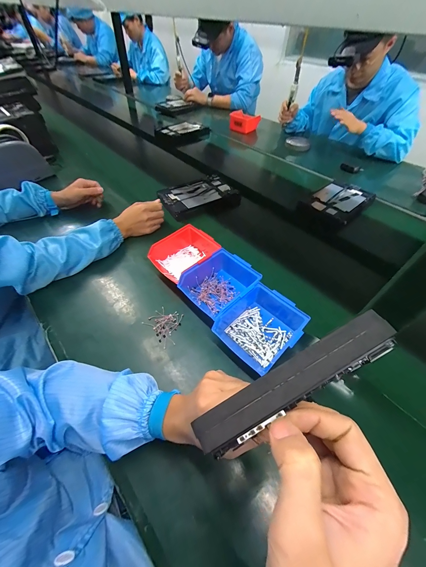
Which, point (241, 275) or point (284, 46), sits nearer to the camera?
point (241, 275)

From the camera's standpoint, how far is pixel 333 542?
118mm

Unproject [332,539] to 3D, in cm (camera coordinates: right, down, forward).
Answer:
(6.1, 13.1, 11.8)

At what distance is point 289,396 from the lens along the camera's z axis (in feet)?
0.49

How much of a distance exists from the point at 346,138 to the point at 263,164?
0.41 m

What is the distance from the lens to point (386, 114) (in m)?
0.95

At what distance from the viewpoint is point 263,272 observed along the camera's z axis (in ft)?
1.96

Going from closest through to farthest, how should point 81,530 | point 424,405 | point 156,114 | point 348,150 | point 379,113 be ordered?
point 81,530 < point 424,405 < point 379,113 < point 348,150 < point 156,114

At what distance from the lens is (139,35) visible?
5.549 ft

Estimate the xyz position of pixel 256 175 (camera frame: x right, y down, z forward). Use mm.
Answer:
(252, -630, 1347)

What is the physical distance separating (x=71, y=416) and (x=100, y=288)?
11.83 inches

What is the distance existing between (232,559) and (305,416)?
0.27 meters

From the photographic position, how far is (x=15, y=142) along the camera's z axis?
0.75 meters

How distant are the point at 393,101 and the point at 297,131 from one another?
1.311 ft

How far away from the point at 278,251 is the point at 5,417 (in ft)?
2.83

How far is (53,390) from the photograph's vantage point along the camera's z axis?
31.2 centimetres

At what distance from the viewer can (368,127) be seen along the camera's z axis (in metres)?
0.94

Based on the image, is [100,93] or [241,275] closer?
[241,275]

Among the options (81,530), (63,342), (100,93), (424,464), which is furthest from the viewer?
(100,93)

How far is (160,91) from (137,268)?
2106 millimetres

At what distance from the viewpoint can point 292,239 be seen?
875 millimetres

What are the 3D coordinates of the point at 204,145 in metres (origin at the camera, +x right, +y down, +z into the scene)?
(-0.048, -0.751, 1.255)

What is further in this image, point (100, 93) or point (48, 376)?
point (100, 93)
